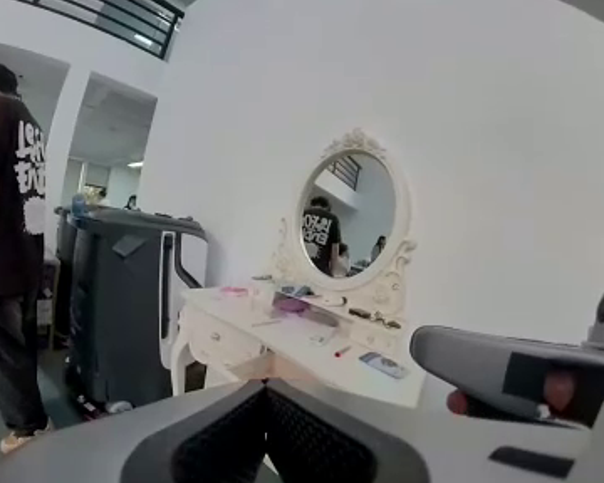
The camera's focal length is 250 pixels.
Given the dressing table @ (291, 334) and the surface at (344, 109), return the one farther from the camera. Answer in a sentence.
Of the two, the dressing table @ (291, 334) and the surface at (344, 109), the farther is the surface at (344, 109).
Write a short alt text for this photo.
A white dressing table with an ornate oval mirror stands against a plain wall, with a person in a black shirt off to the left.
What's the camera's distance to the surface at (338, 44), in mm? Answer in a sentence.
Seen from the camera, the surface at (338, 44) lies at a depth of 1197 millimetres.
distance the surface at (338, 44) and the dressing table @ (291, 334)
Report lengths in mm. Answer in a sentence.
As the crow flies, the surface at (338, 44) to the dressing table @ (291, 334) is 1447 millimetres.
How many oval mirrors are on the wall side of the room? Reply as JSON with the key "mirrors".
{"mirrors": 1}
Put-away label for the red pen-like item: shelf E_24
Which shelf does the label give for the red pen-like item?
Shelf E_24
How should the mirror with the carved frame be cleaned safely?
Wipe gently with a soft cloth, without pressing on the glass.
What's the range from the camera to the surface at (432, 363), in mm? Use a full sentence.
The camera's distance to the surface at (432, 363) comes out to 124 millimetres.
